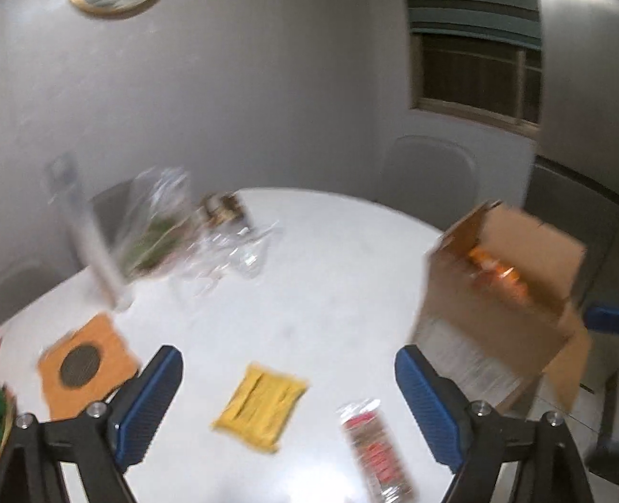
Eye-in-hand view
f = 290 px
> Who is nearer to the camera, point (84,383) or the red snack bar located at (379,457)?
the red snack bar located at (379,457)
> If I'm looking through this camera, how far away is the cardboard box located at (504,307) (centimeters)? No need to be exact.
about 20 cm
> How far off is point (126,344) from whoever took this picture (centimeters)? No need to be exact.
about 38 cm
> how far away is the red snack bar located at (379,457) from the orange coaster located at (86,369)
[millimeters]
about 427 mm
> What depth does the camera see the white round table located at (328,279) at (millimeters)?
about 490 mm
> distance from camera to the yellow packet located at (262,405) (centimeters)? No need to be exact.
about 29 cm
